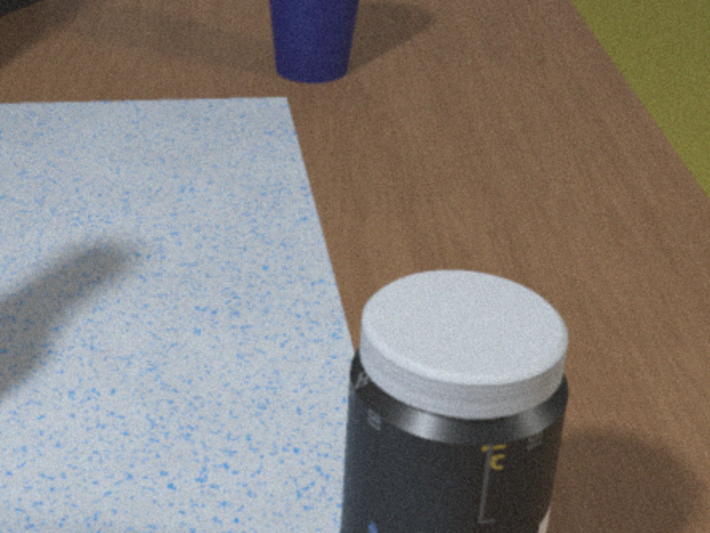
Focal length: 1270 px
Tell me which of the surface at <586, 511> and the surface at <517, 388> sits nearer to the lens. Answer: surface at <517, 388>
Is it the jar near <450, 449> or the surface at <63, 3> that's farther from the camera? Answer: surface at <63, 3>
Which has more distance from the camera: the surface at <307, 24> or the surface at <96, 206>? Answer: surface at <307, 24>
The jar near <450, 449> to the surface at <586, 511>, how far? Measure in inches. Round it. Number only. Answer: 6
Let me know the depth of the surface at <495, 351>. Measure in inches. Round it. Number only. Answer: 14
Find the distance between the surface at <63, 3> and the surface at <504, 339>. Measure in inches. Round it. Number only. Answer: 27
How far does the surface at <504, 339> lie from the point of view of this shot? Measure in inches. Round it. Number only. Answer: 14
